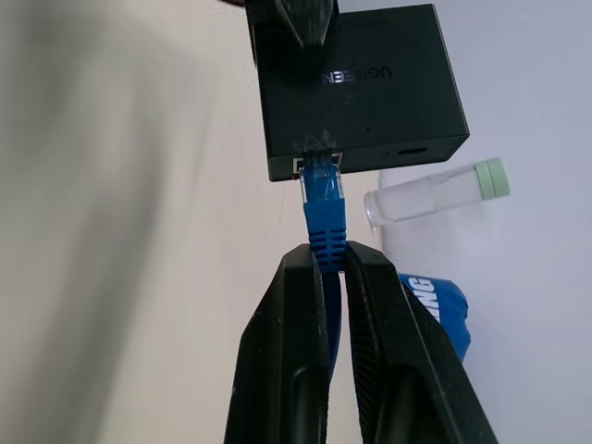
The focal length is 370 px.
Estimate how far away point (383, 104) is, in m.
0.107
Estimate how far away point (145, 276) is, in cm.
19.9
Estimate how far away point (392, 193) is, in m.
0.669
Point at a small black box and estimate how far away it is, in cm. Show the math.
Position in the image: (371, 97)
Edges: (262, 102), (453, 80)
Apparent span = sqrt((453 - 262)^2 + (102 - 80)^2) = 192 px
True span: about 5.8 cm
Distance from the camera = focal length * true span / apparent span = 370 * 5.8 / 192 = 11.2 cm
